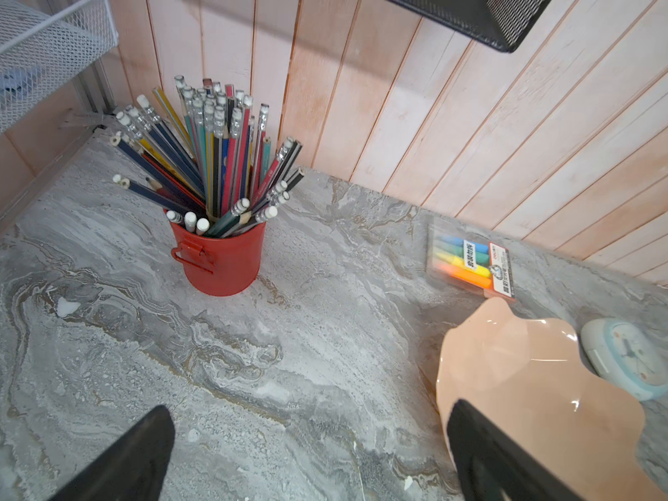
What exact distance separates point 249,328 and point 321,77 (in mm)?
327

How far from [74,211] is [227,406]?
11.27 inches

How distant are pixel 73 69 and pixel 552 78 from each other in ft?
1.726

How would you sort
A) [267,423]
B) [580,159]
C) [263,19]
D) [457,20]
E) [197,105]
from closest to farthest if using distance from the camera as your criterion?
1. [197,105]
2. [457,20]
3. [267,423]
4. [263,19]
5. [580,159]

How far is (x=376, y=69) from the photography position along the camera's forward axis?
0.381 metres

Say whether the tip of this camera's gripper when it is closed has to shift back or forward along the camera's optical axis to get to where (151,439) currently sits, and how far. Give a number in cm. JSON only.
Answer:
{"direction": "back", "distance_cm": 1.7}

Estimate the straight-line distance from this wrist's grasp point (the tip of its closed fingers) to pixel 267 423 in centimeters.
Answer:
21.7

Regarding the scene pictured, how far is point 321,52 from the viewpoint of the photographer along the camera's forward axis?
37.2 cm

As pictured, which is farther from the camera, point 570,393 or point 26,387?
point 570,393

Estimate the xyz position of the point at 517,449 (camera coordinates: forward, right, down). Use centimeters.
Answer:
(7.4, 4.6, 4.7)

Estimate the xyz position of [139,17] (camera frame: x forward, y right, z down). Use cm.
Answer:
(35.4, -25.5, -28.5)

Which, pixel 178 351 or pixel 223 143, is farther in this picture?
pixel 178 351

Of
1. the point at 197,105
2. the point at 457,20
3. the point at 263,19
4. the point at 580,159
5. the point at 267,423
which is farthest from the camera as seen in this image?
the point at 580,159

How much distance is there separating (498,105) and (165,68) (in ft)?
1.547

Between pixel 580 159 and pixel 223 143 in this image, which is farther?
pixel 580 159

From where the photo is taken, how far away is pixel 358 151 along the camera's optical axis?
471 mm

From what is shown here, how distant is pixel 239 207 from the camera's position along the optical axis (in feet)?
0.618

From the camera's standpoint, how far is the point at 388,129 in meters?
0.440

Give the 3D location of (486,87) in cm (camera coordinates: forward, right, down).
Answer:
(38.8, 19.4, -19.7)

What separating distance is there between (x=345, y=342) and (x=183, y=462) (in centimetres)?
19.3

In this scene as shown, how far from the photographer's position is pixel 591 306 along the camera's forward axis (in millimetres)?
505

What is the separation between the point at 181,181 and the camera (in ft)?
0.815

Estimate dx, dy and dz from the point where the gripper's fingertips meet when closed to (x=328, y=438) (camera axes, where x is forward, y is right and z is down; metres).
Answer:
(0.189, 0.002, 0.126)

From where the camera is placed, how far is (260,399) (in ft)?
0.917

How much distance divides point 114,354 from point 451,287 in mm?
429

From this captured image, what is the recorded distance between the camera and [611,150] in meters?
0.436

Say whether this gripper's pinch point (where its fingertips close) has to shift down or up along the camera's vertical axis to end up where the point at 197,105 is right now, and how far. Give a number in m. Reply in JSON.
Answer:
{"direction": "up", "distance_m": 0.149}
